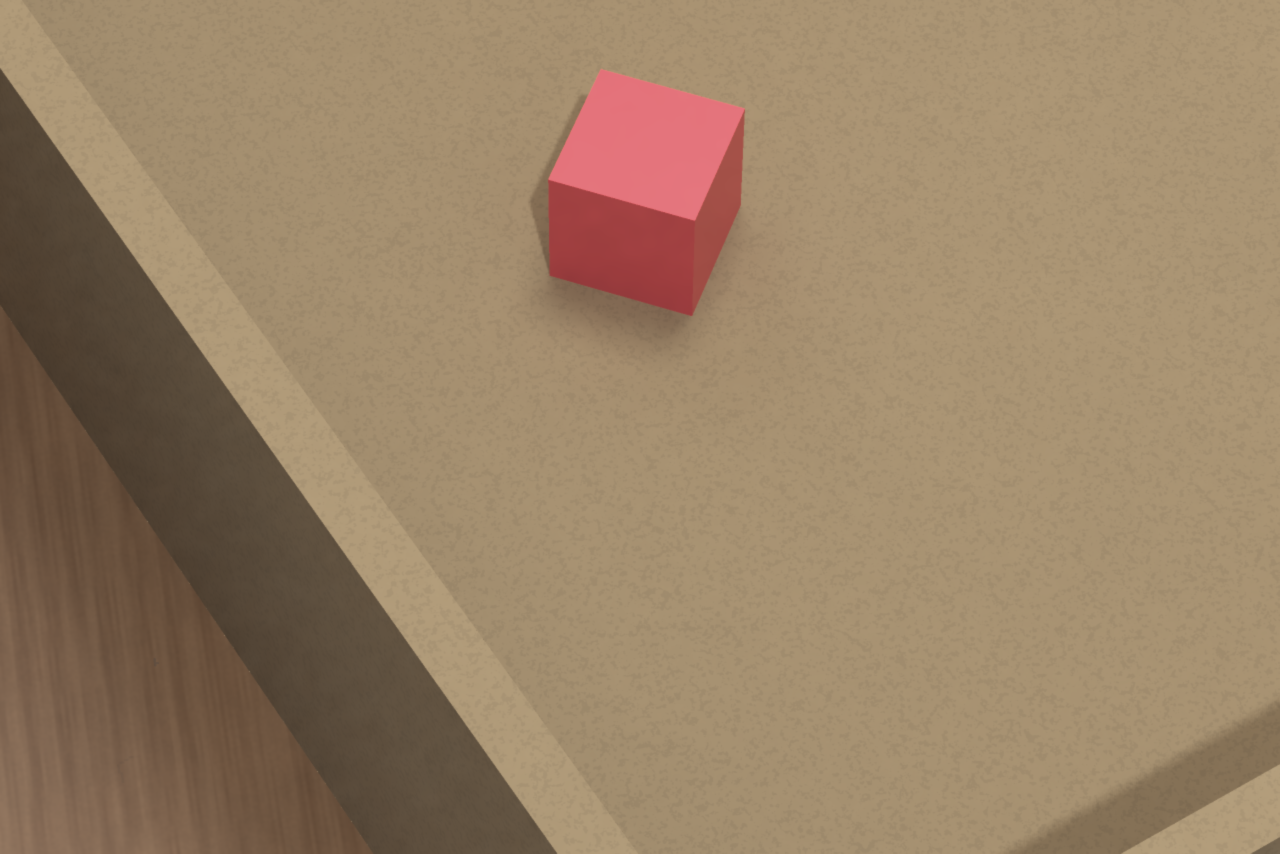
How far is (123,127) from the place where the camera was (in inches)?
27.11

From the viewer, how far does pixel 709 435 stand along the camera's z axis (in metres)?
0.653

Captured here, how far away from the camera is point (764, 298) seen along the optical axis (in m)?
0.669

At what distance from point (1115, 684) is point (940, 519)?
0.038 meters

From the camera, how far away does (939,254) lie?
2.213ft

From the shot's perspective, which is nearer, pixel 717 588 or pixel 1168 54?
pixel 717 588

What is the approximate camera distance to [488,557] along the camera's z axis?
2.098ft

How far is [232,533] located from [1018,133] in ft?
0.528

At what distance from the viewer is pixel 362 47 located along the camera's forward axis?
0.699 metres

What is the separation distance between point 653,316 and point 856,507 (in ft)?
0.157

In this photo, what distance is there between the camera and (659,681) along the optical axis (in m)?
0.626

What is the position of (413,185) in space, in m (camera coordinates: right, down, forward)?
(-0.036, -0.039, 0.682)

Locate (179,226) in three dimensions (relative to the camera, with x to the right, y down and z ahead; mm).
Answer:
(-63, -28, 584)

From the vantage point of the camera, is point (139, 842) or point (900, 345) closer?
point (139, 842)

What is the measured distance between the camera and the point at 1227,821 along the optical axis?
529 mm

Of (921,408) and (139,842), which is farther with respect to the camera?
(921,408)

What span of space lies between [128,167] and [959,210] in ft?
0.497
